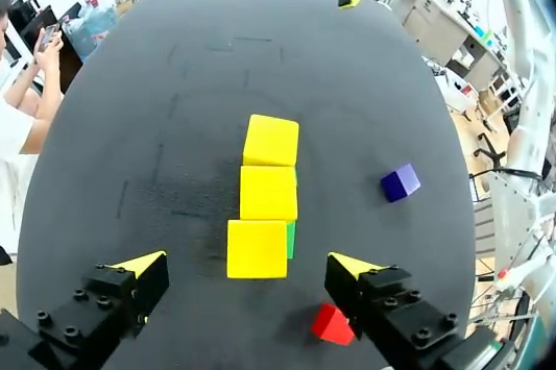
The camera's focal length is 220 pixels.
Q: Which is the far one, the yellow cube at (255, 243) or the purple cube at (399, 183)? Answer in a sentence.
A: Seen from the camera, of the yellow cube at (255, 243) and the purple cube at (399, 183) the further one is the purple cube.
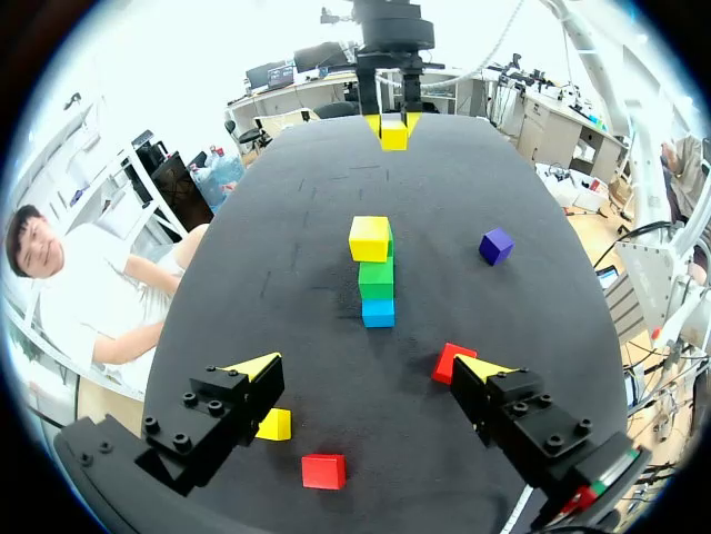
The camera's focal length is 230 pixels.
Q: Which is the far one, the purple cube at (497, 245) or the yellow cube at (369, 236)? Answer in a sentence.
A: Seen from the camera, of the purple cube at (497, 245) and the yellow cube at (369, 236) the further one is the purple cube.
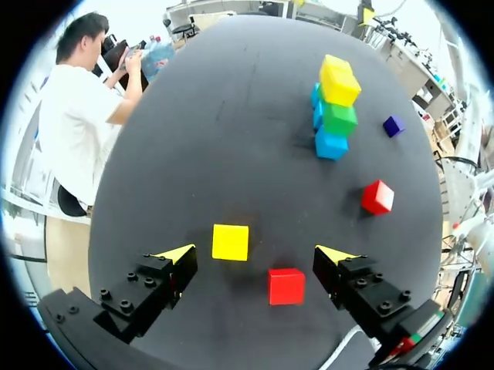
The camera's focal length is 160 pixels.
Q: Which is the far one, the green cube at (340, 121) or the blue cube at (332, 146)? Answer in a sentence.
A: Seen from the camera, of the green cube at (340, 121) and the blue cube at (332, 146) the further one is the blue cube.
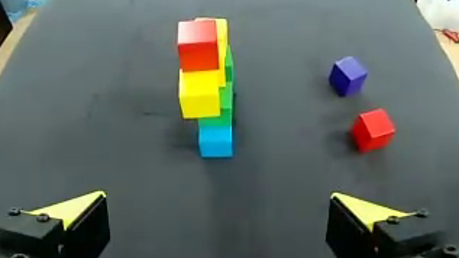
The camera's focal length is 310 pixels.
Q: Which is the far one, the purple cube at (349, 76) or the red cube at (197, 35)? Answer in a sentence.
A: Seen from the camera, of the purple cube at (349, 76) and the red cube at (197, 35) the further one is the purple cube.
